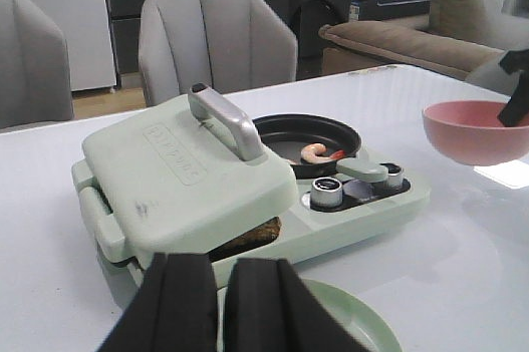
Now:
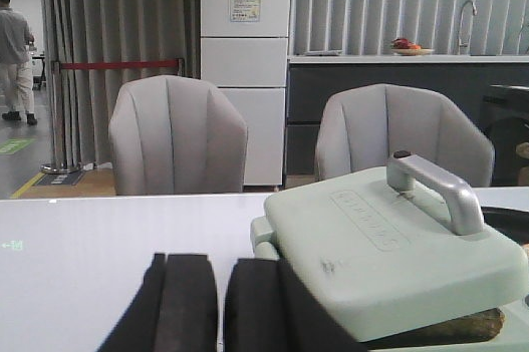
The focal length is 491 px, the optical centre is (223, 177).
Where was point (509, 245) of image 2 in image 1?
[281, 165]
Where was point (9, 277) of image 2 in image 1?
out of view
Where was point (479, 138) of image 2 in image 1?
[284, 32]
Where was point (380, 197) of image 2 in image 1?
[186, 128]
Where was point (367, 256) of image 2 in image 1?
[174, 192]
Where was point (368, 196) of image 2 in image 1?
[176, 128]
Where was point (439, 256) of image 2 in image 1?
[229, 184]
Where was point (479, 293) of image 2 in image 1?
[260, 210]
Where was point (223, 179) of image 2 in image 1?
[48, 95]
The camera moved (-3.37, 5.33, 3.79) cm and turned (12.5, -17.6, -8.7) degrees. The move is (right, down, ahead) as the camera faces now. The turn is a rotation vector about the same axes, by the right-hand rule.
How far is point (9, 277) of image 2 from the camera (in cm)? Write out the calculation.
Match in image 1: out of view, so can't triangulate
Estimated depth ≈ 60.5 cm
